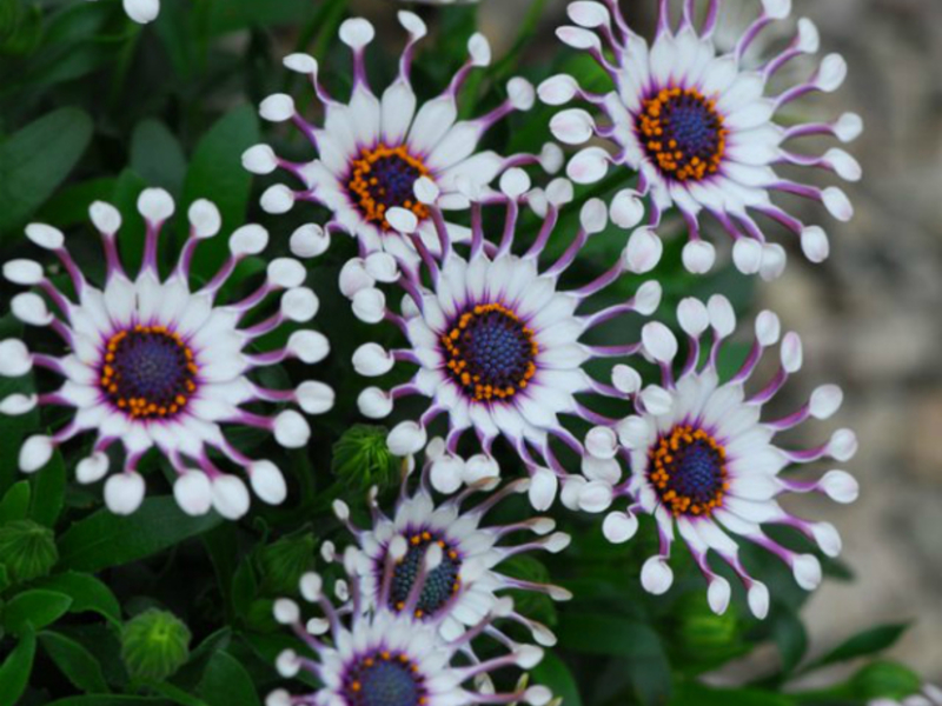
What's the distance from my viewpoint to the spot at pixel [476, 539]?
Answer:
381 millimeters.
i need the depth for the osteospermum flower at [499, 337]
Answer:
374 millimeters.
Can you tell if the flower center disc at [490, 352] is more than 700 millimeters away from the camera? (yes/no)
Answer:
No.
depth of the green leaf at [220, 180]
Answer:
406 millimeters.
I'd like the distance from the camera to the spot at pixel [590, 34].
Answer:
379 millimeters.
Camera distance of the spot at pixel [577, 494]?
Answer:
365 millimeters.
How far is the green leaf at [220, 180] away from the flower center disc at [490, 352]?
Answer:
66 millimeters.
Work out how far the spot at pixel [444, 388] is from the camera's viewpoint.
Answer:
367 millimeters.
